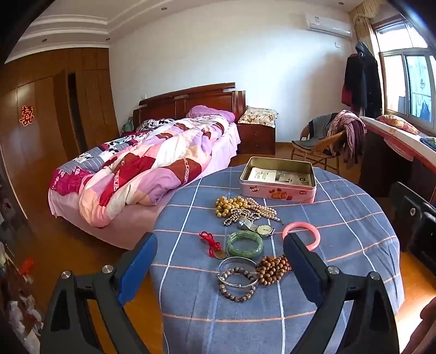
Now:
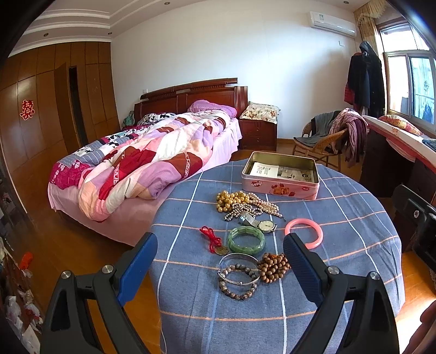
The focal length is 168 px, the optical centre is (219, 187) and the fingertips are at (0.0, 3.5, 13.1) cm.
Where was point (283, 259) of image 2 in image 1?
[280, 262]
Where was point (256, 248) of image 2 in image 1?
[255, 252]
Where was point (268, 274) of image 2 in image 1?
[266, 276]
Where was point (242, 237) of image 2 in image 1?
[241, 242]
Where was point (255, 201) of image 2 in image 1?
[253, 205]
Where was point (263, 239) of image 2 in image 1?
[261, 243]
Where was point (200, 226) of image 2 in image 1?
[200, 231]
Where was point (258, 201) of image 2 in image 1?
[256, 206]
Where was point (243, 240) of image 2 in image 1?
[242, 244]
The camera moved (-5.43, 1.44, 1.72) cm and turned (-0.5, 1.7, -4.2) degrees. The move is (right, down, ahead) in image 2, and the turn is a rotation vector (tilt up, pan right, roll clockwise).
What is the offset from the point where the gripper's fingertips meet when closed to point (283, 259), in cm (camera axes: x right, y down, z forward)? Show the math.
In image 1: (280, 262)
Lens distortion: too large to triangulate
Estimated depth ≈ 22.6 cm
Right of the camera ≈ 9.7 cm
Down from the camera ≈ 10.9 cm
Offset = (right, down, depth) - fingertips = (9.7, 10.9, 22.6) - (0.0, 3.5, 13.1) = (9.7, 7.4, 9.5) cm
Is that point where the fingertips would close? no
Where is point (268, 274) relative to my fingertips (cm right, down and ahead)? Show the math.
In image 1: (266, 276)
Lens distortion: too large to triangulate
Estimated depth ≈ 21.5 cm
Right of the camera ≈ 7.1 cm
Down from the camera ≈ 12.6 cm
Offset = (right, down, depth) - fingertips = (7.1, 12.6, 21.5) - (0.0, 3.5, 13.1) = (7.1, 9.1, 8.4) cm
Is that point where the fingertips would close? no
